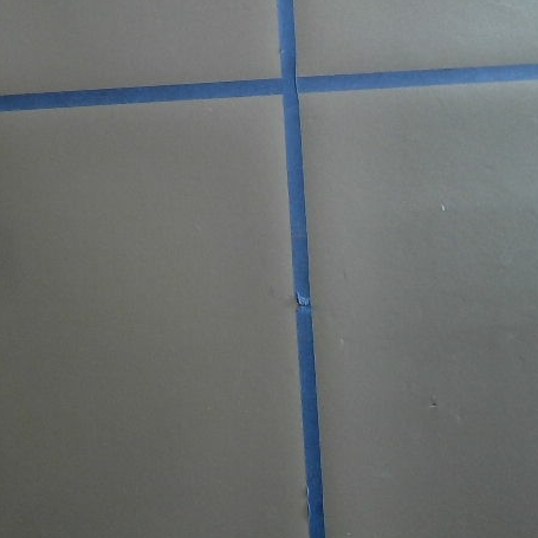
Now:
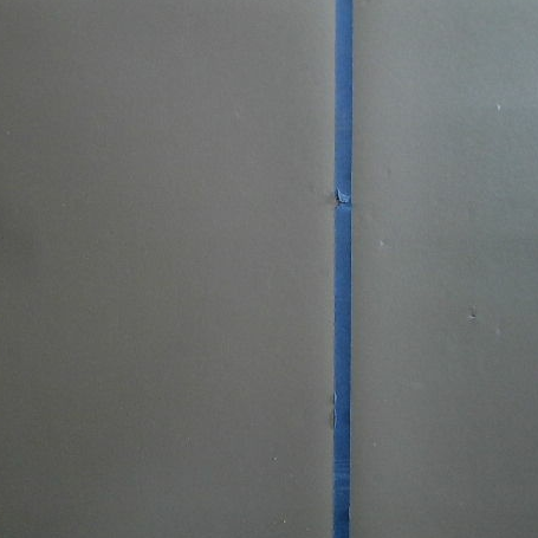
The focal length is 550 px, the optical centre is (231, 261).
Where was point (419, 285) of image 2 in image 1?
[380, 379]
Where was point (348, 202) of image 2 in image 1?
[308, 304]
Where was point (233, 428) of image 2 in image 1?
[212, 526]
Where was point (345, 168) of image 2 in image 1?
[303, 272]
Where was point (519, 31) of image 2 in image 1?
[457, 136]
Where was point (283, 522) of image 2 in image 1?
out of view
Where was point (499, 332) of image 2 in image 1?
[460, 419]
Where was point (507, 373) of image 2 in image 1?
[470, 457]
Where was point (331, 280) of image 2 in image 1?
[297, 379]
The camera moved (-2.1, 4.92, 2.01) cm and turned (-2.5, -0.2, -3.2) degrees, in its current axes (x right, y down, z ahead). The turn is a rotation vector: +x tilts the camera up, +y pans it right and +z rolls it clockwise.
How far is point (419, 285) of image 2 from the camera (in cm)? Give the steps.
Match in image 1: (380, 379)
Lens distortion: small
Corrected for the turn = (380, 379) rotated by (2.5, 0.2, 3.2) degrees = (375, 362)
Shift in y = 362 - 285 = 77 px
Pixels from centre = 362 - 261 = 101 px
Depth = (focal length * move down - pixels from centre * move ahead) / shift = (550 * 4.92 - 101 * 2.01) / 77 = (2706 - 203.01) / 77 = 2502.99 / 77 = 32.5 cm
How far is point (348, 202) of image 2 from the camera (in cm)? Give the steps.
Match in image 1: (308, 304)
Lens distortion: small
Corrected for the turn = (308, 304) rotated by (2.5, 0.2, 3.2) degrees = (308, 284)
Shift in y = 284 - 202 = 82 px
Pixels from centre = 284 - 261 = 23 px
Depth = (focal length * move down - pixels from centre * move ahead) / shift = (550 * 4.92 - 23 * 2.01) / 82 = (2706 - 46.23) / 82 = 2659.77 / 82 = 32.4 cm
